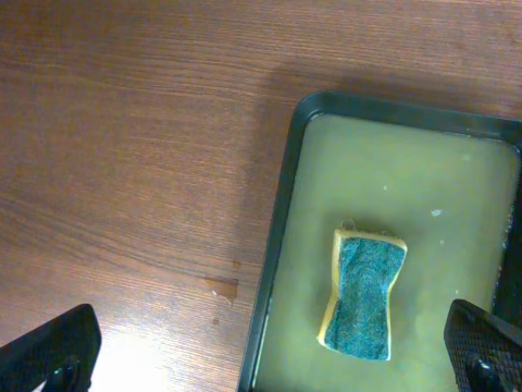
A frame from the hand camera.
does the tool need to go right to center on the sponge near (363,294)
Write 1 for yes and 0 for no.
1
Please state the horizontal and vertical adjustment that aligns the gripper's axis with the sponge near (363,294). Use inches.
2.7 inches right, 4.4 inches down
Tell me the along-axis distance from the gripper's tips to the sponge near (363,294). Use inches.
approx. 5.4 inches
